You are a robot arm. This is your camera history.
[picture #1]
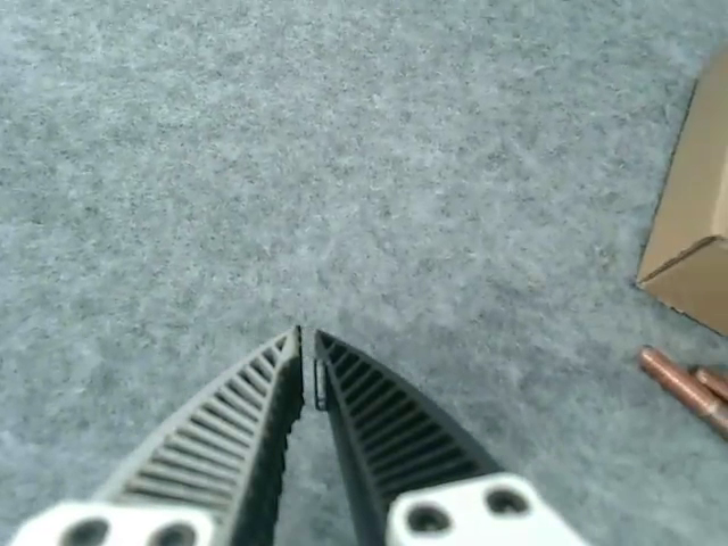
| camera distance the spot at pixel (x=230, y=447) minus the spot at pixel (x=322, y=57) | -0.14 metres |
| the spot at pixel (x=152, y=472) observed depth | 0.08 metres |
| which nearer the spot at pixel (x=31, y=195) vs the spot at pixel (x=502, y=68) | The spot at pixel (x=31, y=195) |
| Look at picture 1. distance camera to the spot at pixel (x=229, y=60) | 0.22 metres |
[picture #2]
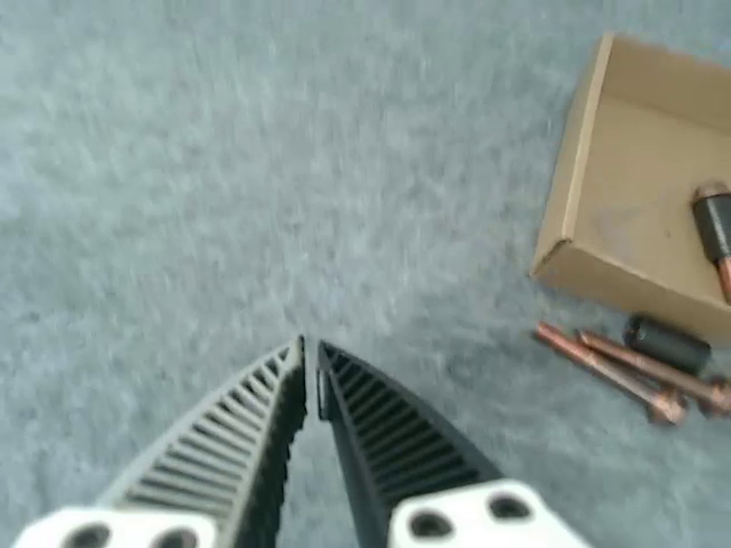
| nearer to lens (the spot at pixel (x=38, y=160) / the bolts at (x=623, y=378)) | The bolts at (x=623, y=378) |
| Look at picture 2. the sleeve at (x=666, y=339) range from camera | 0.23 metres |
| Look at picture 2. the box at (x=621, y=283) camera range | 0.23 metres |
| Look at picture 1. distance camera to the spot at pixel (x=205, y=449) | 0.09 metres |
